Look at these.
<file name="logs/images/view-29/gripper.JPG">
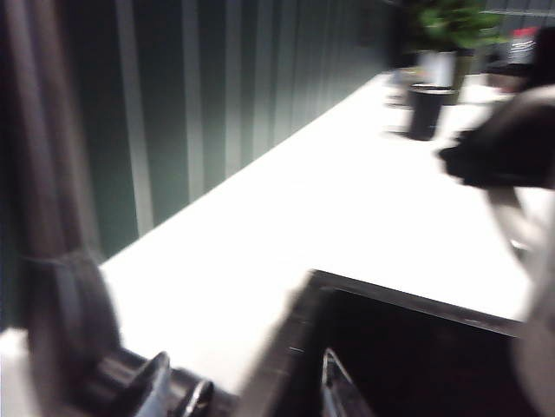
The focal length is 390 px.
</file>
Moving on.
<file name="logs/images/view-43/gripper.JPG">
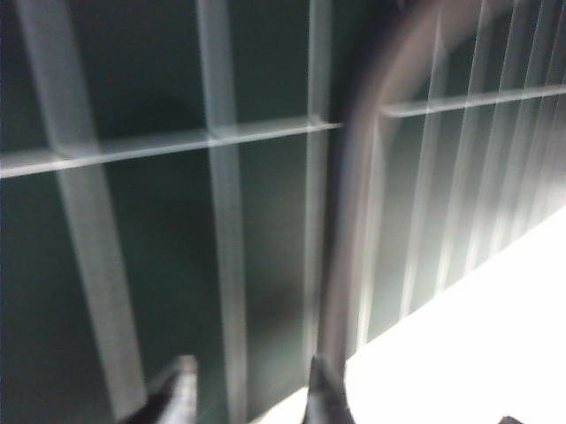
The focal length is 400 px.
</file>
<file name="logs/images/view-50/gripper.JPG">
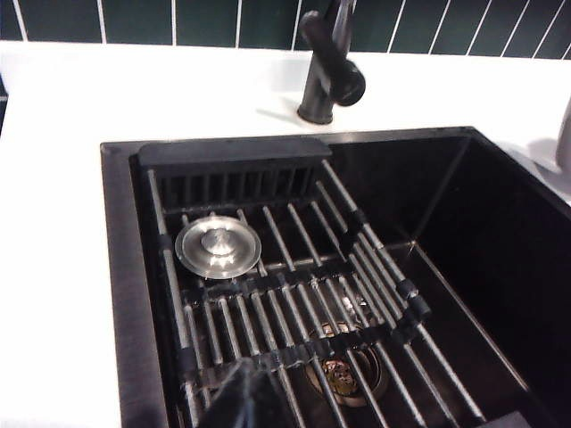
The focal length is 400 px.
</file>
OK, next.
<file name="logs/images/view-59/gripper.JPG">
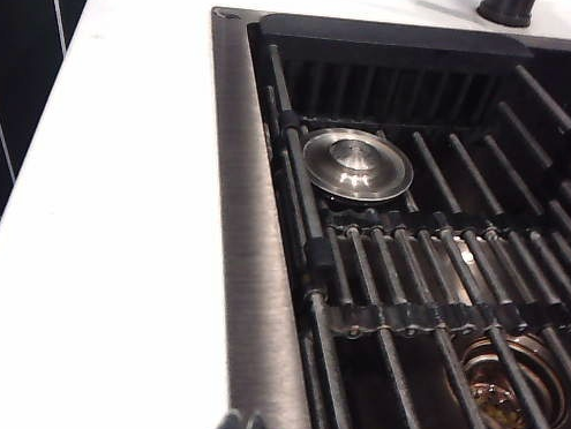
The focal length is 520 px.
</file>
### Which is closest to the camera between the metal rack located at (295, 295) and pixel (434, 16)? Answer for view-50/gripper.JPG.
the metal rack located at (295, 295)

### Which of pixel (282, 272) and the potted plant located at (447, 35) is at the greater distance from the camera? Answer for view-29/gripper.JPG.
the potted plant located at (447, 35)

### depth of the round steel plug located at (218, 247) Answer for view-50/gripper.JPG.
0.402 m

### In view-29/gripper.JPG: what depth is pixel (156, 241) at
0.342 m

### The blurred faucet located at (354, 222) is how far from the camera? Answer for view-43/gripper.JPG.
0.201 m

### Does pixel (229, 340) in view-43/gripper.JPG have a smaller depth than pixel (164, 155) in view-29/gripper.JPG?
yep

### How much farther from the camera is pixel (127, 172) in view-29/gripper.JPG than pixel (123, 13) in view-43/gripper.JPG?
0.126 m

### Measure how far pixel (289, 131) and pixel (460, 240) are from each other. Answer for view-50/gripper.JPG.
0.304 m

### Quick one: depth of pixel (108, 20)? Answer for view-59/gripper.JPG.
0.360 m

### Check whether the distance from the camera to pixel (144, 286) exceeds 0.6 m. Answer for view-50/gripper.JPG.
nope

